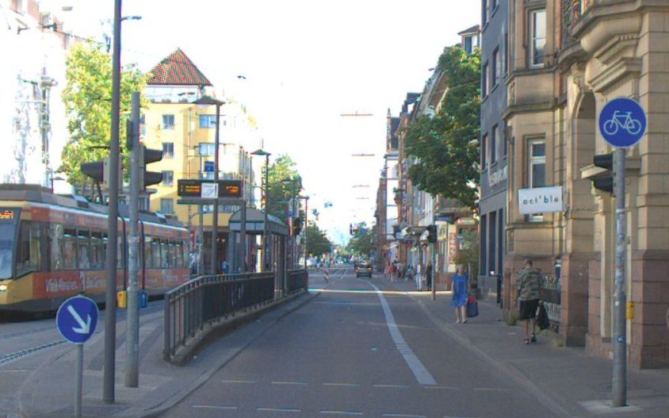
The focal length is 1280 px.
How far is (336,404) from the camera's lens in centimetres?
1461

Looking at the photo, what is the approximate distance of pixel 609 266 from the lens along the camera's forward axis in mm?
22422

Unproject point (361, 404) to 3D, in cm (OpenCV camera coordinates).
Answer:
(32, 216, 1481)

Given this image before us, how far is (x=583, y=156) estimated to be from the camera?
2644 cm

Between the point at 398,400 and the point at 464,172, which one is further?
the point at 464,172

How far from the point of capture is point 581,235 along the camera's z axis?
26.4 meters

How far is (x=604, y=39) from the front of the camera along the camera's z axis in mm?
21141

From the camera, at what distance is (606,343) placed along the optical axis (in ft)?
73.4

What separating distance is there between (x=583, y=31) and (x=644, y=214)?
3502mm

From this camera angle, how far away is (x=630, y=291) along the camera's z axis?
20499mm

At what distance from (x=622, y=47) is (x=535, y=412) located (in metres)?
7.98

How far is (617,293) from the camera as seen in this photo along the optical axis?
2244 cm

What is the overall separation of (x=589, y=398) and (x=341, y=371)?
468 centimetres

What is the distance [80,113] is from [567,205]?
176ft

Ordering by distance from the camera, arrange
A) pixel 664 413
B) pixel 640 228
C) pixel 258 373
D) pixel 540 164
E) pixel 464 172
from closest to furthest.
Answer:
1. pixel 664 413
2. pixel 258 373
3. pixel 640 228
4. pixel 540 164
5. pixel 464 172

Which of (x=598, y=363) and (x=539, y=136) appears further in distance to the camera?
(x=539, y=136)

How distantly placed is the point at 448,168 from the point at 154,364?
4568 cm

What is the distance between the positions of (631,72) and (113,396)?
10.6m

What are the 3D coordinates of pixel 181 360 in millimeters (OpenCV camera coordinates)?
(-2252, 2122, 18761)

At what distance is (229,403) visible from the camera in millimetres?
14026

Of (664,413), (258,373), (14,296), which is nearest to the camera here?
(664,413)

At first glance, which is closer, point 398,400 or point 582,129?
point 398,400

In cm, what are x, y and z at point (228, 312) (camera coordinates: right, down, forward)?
(-235, 220, 2841)
